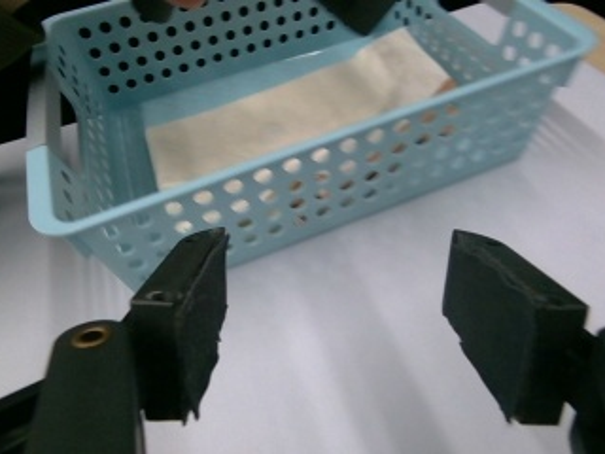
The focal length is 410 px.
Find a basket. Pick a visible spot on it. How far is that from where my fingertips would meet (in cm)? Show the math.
Where the fingertips would meet: at (328, 250), depth ≈ 11.2 cm
Basket: at (120, 61), depth ≈ 32.1 cm
Ahead = object depth - fingertip depth = 32.1 - 11.2 = 20.9 cm
Right of the fingertips ≈ -14.7 cm
Down from the fingertips ≈ -13.6 cm
Total distance = √(ahead² + right² + down²) = √(20.9² + (-14.7)² + (-13.6)²) = 28.9 cm
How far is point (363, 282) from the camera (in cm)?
23.7
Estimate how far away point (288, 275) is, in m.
0.245
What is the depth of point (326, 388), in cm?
20.4
